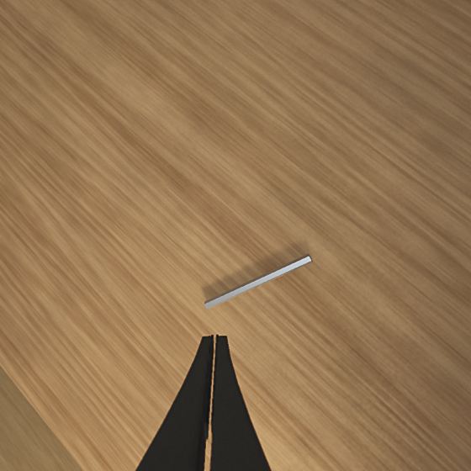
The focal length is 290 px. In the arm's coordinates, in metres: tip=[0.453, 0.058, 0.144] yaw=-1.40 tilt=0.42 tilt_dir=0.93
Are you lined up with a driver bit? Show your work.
Driver bit: at (259, 281)
Going straight down, the gripper lands at: (257, 292)
Offset right in the image ≈ 0.002 m
Offset up in the image ≈ 0.009 m
Image right, in the arm's axes = (cos(yaw), sin(yaw)) = (cos(-1.40), sin(-1.40)) = (0.170, -0.985)
Image up, in the arm's axes = (-sin(yaw), cos(yaw)) = (0.985, 0.170)
Move = offset right × image right + offset up × image up = 0.002 × (0.170, -0.985) + 0.009 × (0.985, 0.170) = (0.009, 0.000) m
New position = tip + move = (0.453, 0.058) + (0.009, 0.000) = (0.462, 0.058) m
Distance to move = √(0.009² + 0.000²) = 0.009 m
Lined up (within 0.02 m)? 0.009 < 0.02, so yes
